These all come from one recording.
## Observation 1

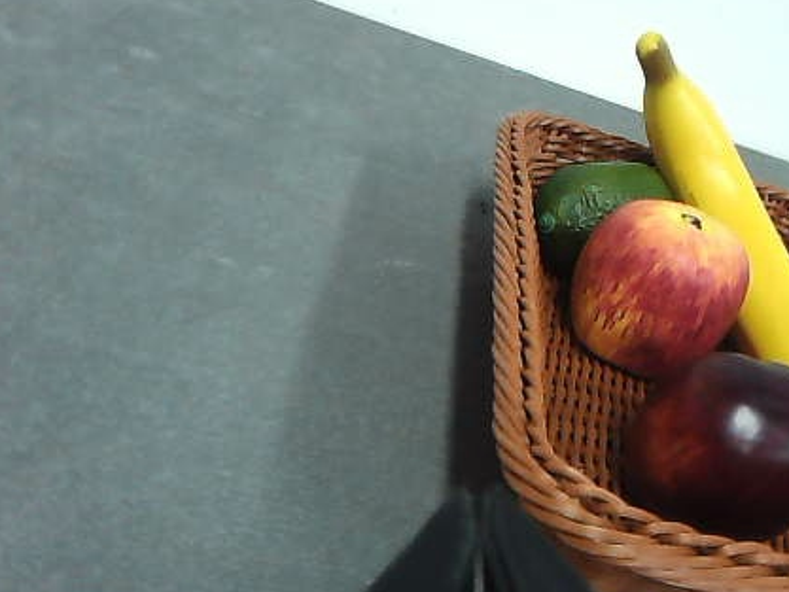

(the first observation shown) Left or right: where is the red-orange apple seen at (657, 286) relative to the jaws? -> right
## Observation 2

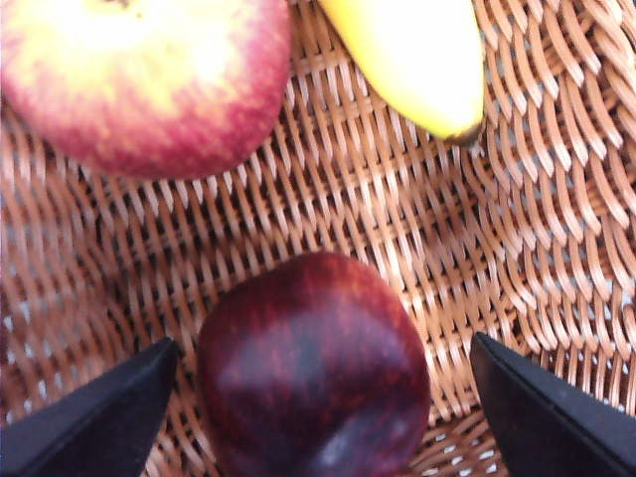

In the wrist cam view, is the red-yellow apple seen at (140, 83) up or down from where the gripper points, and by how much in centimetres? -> 6.8 up
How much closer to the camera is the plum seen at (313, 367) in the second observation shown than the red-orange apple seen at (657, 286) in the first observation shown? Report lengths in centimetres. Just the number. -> 23.6
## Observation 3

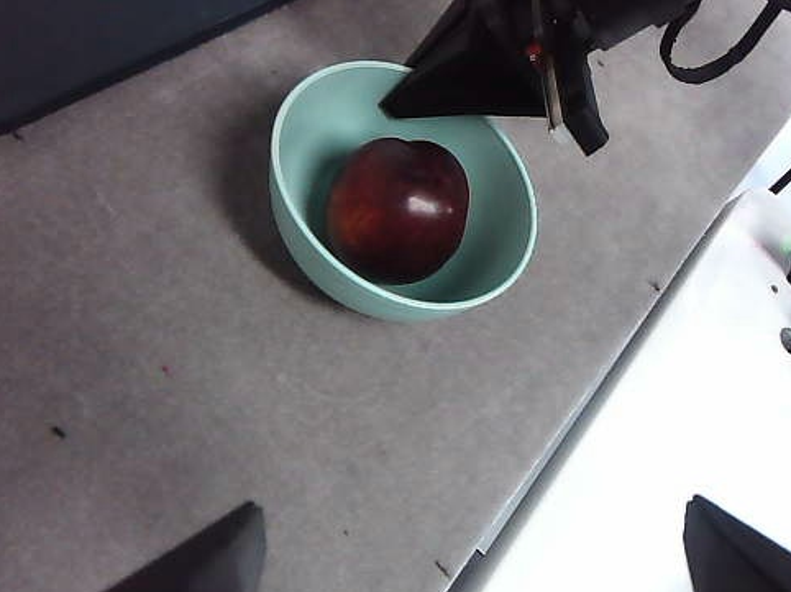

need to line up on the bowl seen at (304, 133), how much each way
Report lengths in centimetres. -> 7.5 to the left; 4.2 up
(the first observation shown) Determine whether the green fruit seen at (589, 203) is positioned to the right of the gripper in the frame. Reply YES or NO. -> YES
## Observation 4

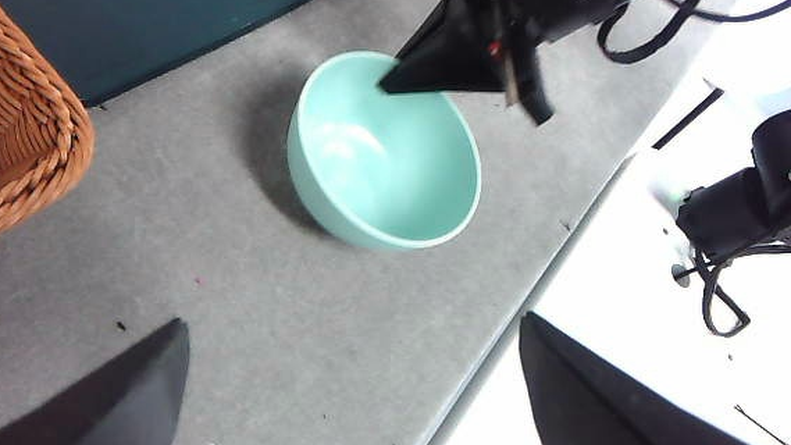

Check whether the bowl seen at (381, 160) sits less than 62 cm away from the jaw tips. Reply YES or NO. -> YES
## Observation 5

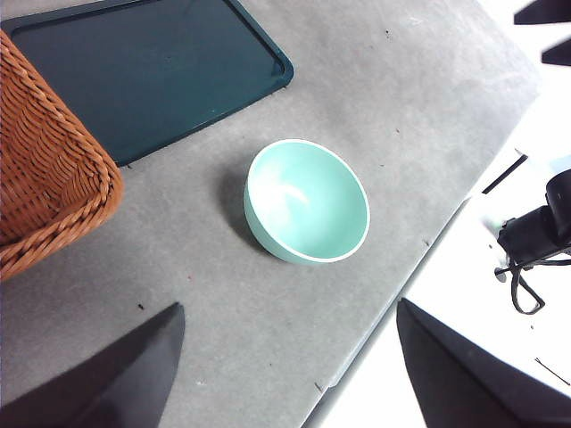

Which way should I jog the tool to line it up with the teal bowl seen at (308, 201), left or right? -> right
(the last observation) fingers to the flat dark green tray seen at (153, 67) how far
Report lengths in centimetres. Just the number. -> 35.9
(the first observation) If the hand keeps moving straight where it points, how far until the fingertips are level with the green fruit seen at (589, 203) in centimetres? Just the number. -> 27.8
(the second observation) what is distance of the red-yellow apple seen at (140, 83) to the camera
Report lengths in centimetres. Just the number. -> 9.3
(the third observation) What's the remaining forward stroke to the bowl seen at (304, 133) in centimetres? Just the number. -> 22.8
